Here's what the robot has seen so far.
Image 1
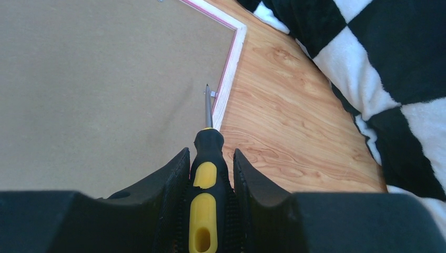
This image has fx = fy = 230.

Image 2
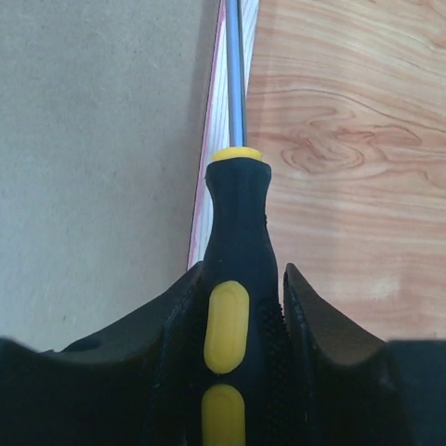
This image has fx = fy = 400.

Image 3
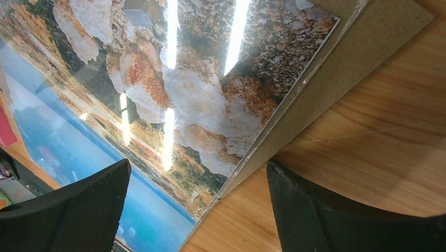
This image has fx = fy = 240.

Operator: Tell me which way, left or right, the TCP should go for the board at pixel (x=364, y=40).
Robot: right
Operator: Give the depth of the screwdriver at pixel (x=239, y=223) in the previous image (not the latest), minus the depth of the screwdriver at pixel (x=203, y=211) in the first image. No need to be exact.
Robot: 20 mm
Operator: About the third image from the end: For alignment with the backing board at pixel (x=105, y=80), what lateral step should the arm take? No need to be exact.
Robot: left: 122 mm
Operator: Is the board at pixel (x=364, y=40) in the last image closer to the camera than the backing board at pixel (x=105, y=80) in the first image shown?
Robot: yes
